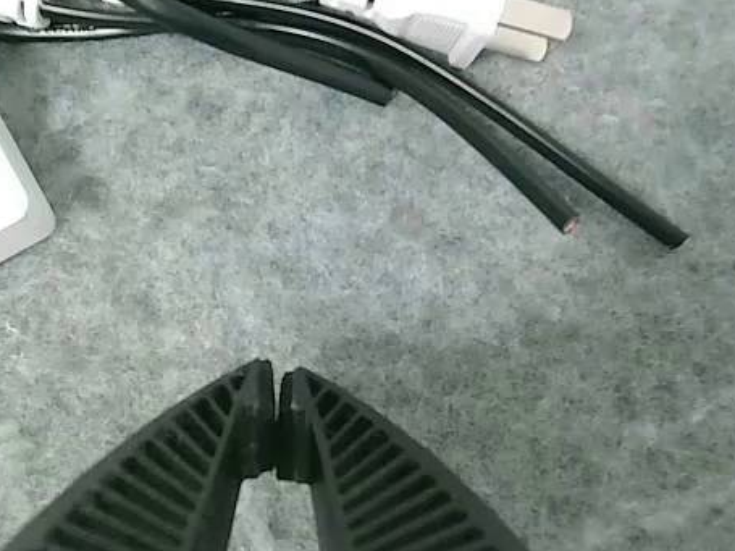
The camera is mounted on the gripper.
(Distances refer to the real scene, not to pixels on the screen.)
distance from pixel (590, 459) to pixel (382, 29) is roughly 9.7cm
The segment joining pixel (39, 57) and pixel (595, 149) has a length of 12.5cm.
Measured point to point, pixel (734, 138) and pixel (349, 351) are 9.2cm apart.
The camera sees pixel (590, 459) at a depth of 14.3cm.
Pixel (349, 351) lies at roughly 14.8cm from the camera.
